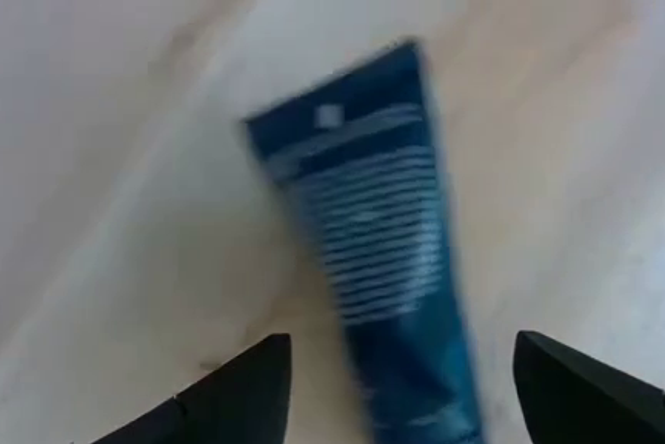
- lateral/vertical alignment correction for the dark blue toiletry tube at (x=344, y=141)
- 1.5 cm left and 4.6 cm up to line up with the dark blue toiletry tube.
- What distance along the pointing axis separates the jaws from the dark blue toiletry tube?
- Roughly 0.6 cm.
